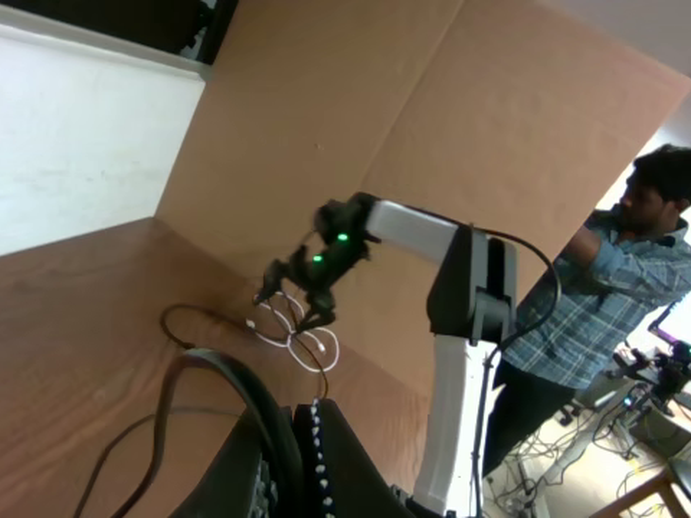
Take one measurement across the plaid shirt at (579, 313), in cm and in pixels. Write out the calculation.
Actual span ≈ 53.8 cm
Edge pixels: (522, 371), (654, 239)
Span in the image = √((654 − 522)² + (371 − 239)²) = 187 px
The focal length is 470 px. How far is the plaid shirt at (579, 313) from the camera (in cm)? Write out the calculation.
Distance = focal length × actual span / span in the image = 470 × 53.8 / 187 = 135.2 cm
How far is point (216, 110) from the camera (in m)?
1.058
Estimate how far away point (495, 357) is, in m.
0.550
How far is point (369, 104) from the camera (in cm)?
94.8
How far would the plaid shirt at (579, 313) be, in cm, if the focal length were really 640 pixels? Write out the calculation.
Distance = focal length × actual span / span in the image = 640 × 53.8 / 187 = 184.1 cm
